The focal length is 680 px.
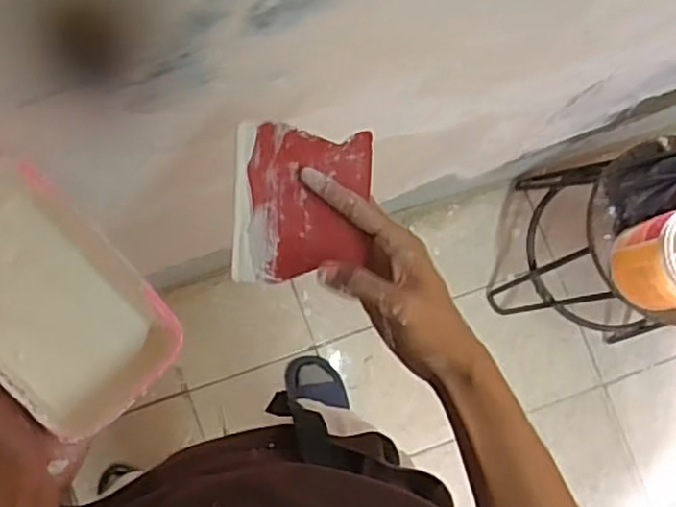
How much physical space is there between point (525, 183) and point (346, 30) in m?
1.10

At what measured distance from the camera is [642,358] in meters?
1.62

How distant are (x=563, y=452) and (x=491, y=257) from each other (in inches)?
17.86

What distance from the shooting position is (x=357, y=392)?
155.6 cm

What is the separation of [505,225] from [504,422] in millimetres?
1201

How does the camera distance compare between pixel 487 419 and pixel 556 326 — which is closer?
pixel 487 419

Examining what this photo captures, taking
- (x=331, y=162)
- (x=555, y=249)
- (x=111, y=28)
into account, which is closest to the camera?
(x=111, y=28)

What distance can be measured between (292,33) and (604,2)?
0.33m

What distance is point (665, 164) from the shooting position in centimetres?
112.9

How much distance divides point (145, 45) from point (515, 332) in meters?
1.30

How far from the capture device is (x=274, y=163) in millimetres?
528

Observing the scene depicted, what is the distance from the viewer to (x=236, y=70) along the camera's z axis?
52.2 centimetres

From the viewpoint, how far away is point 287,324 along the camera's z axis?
4.976ft

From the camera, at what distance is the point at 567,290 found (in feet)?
5.27

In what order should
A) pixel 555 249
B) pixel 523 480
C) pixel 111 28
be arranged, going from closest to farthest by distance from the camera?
pixel 111 28
pixel 523 480
pixel 555 249

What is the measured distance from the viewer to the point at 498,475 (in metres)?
0.45

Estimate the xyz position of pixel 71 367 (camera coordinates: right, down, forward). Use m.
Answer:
(-0.197, 0.084, 0.484)

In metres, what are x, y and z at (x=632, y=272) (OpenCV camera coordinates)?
(0.458, 0.031, 1.136)

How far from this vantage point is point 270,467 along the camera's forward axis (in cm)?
46.2

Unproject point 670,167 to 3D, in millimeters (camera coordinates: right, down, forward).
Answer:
(506, -131, 1120)

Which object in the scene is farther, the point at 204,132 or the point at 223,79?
the point at 204,132

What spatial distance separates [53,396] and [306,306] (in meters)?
1.10

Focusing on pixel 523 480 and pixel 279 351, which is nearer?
pixel 523 480
